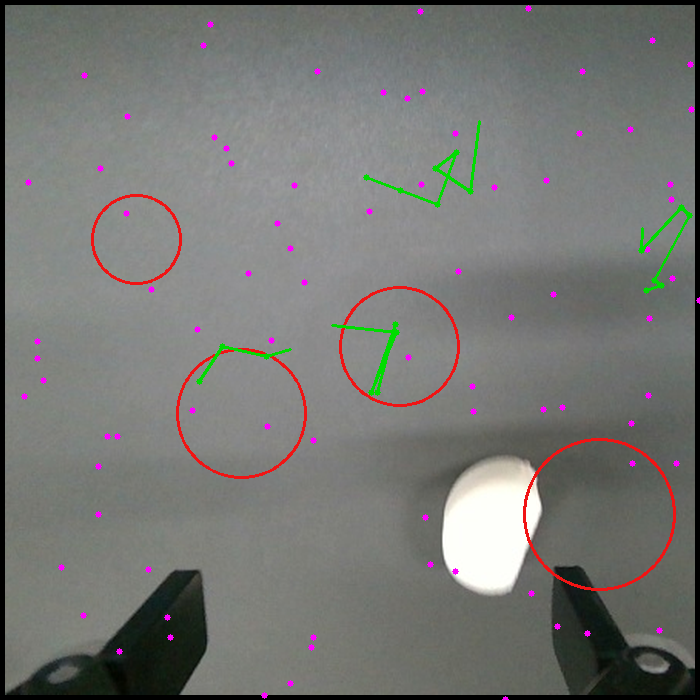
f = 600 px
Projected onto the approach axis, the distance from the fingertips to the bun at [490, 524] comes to 12.4 cm.
